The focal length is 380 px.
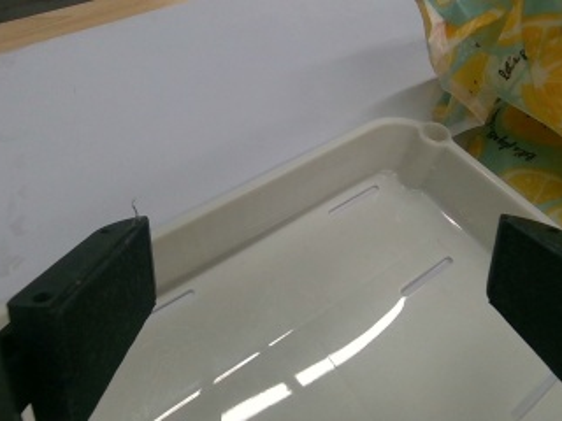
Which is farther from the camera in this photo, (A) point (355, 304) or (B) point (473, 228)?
(B) point (473, 228)

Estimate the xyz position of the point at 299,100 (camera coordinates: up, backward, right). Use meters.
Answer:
(0.075, -0.262, 0.013)

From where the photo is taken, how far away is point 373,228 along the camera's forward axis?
20.3 cm

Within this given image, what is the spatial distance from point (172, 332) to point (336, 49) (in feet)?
0.783

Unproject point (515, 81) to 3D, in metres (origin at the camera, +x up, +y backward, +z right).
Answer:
(0.060, -0.176, 0.108)

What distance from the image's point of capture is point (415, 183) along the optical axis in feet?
0.707

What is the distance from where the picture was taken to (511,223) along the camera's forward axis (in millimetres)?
84

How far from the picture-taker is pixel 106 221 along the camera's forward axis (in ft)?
0.662

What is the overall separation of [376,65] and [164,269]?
0.716ft

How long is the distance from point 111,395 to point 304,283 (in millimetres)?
95

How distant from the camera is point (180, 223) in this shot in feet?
0.530

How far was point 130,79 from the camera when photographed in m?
0.268

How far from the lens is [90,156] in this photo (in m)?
0.227

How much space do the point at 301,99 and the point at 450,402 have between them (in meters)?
0.197

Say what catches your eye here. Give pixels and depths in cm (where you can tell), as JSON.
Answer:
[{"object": "tray floor", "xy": [329, 297], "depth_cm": 18.1}, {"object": "cloth", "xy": [555, 97]}]

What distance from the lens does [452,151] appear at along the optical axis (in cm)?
18.9

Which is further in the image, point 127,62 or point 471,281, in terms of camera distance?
point 127,62

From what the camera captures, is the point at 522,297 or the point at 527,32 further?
the point at 527,32
